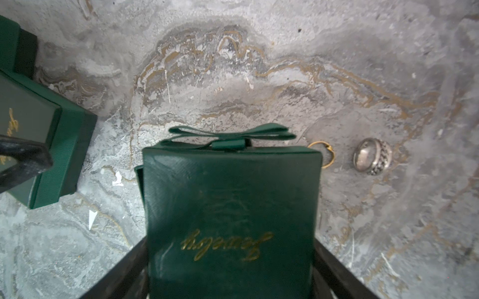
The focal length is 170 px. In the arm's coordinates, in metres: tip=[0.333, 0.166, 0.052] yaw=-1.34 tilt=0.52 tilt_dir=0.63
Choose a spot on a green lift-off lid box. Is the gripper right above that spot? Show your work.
Green lift-off lid box: pixel (39, 116)
Spot straight below the gripper: (242, 214)
Offset right in the image ≈ -0.155 m
Offset up in the image ≈ 0.073 m
Image right, in the arm's axes = (cos(yaw), sin(yaw)) = (cos(-1.34), sin(-1.34)) = (0.229, -0.973)
Image up, in the arm's axes = (-sin(yaw), cos(yaw)) = (0.973, 0.229)
Move = offset right × image right + offset up × image up = -0.155 × (0.229, -0.973) + 0.073 × (0.973, 0.229) = (0.036, 0.168) m
Goal = tip + move = (0.333, 0.166) + (0.036, 0.168) = (0.369, 0.334) m
Length of the move = √(0.036² + 0.168²) = 0.172 m
Lined up (within 0.02 m)? 0.172 ≥ 0.02, so no
